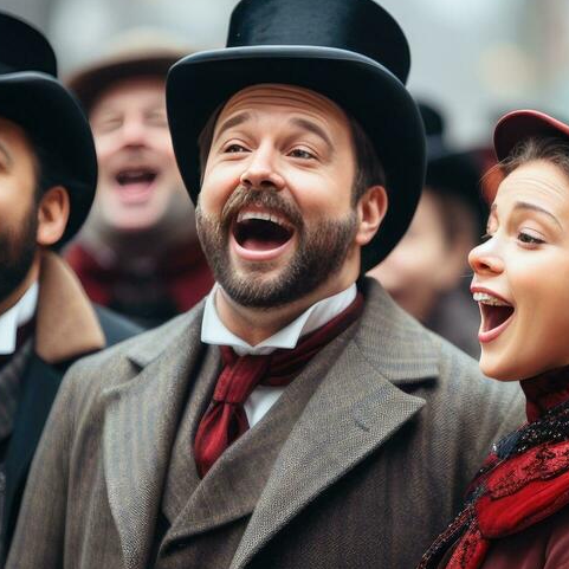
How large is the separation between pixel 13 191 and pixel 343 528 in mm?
1560

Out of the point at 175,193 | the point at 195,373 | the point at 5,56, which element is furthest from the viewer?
the point at 175,193

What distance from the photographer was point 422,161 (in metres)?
4.21

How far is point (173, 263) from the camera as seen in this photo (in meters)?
6.20

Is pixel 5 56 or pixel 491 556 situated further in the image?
pixel 5 56

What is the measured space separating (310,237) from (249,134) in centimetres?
29

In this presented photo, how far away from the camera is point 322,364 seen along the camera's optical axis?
3932mm

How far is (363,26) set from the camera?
414 cm

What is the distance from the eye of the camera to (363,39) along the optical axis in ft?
13.6

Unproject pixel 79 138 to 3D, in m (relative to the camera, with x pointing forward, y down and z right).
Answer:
(4.83, -0.41, -0.57)

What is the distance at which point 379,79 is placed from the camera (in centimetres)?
400

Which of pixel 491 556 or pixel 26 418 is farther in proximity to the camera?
pixel 26 418

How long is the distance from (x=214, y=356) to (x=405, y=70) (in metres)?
0.88

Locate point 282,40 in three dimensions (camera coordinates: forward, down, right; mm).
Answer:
(4092, -581, -5)

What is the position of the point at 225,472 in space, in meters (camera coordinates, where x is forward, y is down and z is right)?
(3.80, 0.42, -0.13)

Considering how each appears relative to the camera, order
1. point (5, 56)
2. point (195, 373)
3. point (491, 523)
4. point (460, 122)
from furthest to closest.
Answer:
point (460, 122)
point (5, 56)
point (195, 373)
point (491, 523)

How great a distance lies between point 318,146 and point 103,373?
0.78 meters

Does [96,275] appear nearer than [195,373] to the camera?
No

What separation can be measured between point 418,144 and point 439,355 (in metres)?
0.54

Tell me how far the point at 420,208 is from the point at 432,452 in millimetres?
3076

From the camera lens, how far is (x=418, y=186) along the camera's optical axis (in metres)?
4.23

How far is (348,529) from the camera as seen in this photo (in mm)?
3673

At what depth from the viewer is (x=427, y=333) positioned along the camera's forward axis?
410 centimetres
